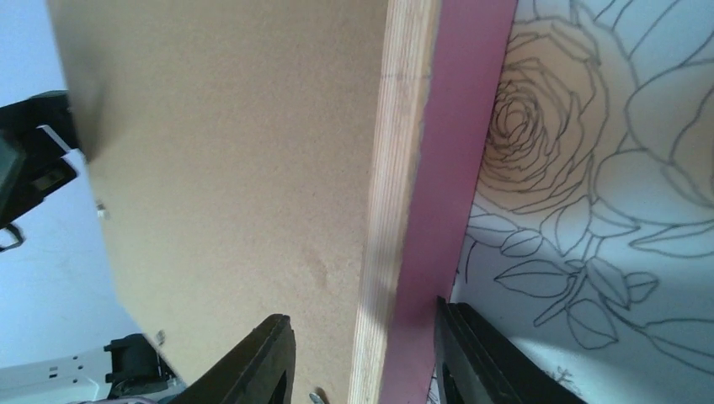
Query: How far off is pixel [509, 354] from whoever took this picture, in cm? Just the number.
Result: 6.3
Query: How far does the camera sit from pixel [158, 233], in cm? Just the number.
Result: 24.7
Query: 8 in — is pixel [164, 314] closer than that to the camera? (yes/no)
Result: no
